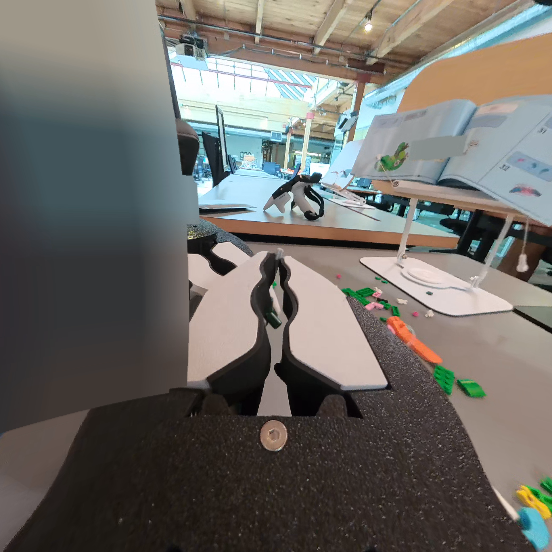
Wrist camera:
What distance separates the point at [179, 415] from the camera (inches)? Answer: 2.2 inches
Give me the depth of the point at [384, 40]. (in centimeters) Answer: 449.9 centimeters
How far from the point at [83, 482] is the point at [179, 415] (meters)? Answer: 0.019 meters
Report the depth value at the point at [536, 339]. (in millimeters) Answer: 308 millimeters
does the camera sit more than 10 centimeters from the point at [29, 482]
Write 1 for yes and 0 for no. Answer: 1
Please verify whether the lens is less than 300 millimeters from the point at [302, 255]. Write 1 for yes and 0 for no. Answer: 0
